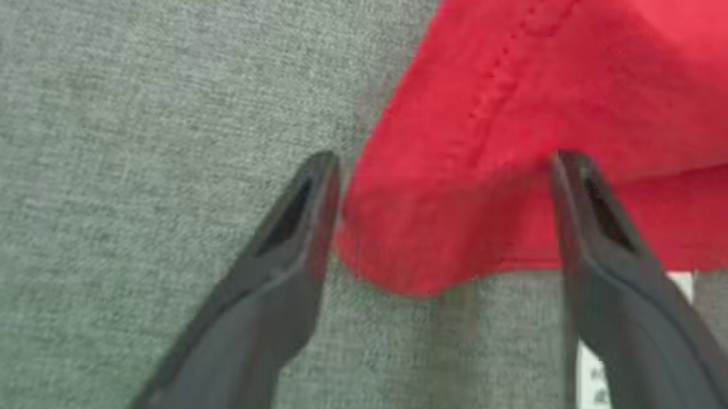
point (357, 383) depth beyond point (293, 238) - 27 mm
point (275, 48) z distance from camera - 129 mm
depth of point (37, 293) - 114 mm
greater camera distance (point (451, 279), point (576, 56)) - point (451, 279)
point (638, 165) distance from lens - 112 mm
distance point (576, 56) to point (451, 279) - 50 mm
